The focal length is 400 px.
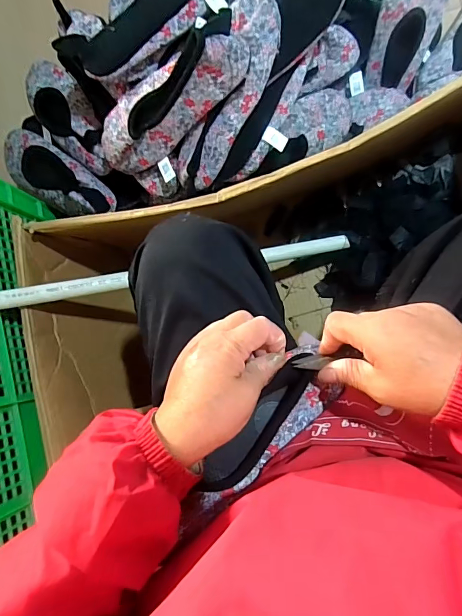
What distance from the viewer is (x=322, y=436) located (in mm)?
332

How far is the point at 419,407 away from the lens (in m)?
0.26

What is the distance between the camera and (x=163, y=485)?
271 millimetres

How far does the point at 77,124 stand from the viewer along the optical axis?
73.6cm

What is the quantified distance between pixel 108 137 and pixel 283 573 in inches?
24.79

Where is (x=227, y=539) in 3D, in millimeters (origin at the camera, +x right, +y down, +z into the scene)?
(-2, 139, 228)

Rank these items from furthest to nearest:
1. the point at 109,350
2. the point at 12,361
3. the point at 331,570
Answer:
1. the point at 109,350
2. the point at 12,361
3. the point at 331,570

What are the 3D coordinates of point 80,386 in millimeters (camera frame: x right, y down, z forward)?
(-243, 131, 664)

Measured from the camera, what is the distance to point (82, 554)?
263 millimetres

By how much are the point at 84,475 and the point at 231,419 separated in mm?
109

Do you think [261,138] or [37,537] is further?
[261,138]

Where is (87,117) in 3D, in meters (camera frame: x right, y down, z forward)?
(-0.240, -0.317, 0.741)

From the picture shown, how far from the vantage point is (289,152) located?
25.23 inches

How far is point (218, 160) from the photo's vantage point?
640 mm

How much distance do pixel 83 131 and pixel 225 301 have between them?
0.51 meters

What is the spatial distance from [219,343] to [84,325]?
1.469 ft

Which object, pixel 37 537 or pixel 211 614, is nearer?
pixel 211 614

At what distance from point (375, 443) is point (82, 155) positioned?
671mm

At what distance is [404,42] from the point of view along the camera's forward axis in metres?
0.68

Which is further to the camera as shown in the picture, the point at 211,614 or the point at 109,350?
the point at 109,350

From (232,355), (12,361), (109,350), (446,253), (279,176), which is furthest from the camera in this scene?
(109,350)

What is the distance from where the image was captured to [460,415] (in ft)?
0.82

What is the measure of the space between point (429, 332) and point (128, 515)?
240 mm
